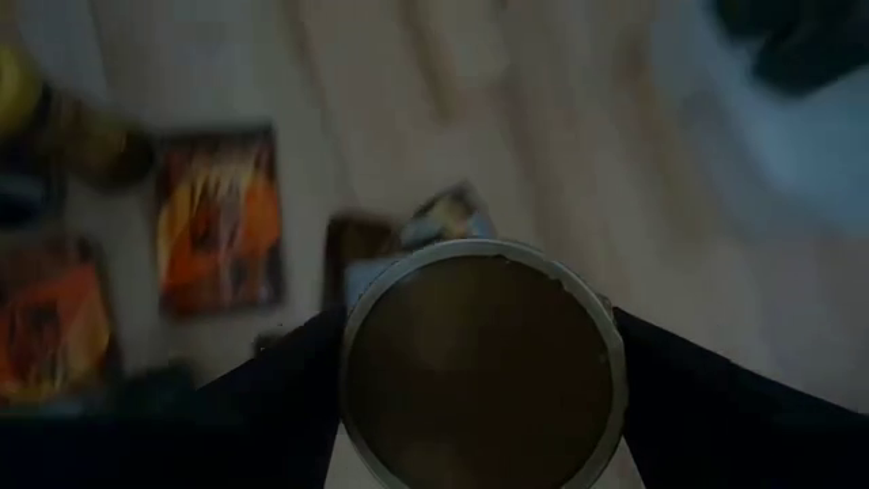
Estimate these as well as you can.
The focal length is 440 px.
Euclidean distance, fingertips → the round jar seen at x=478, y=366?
Approximately 2.0 cm
